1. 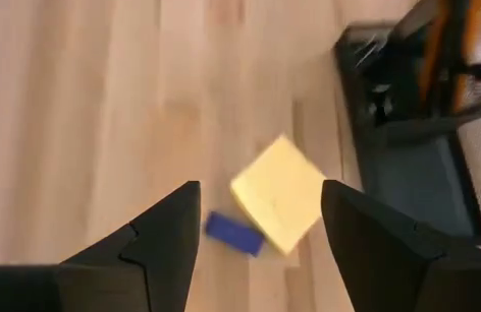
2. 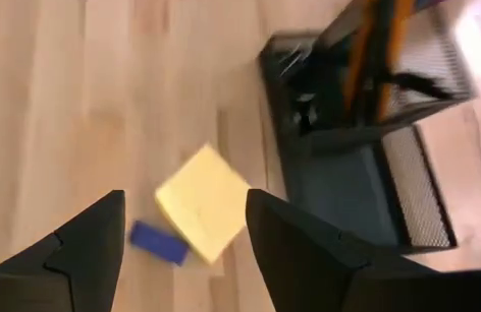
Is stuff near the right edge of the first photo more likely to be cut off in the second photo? no
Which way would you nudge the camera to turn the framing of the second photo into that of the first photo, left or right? left
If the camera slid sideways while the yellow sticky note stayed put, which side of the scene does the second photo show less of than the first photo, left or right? left
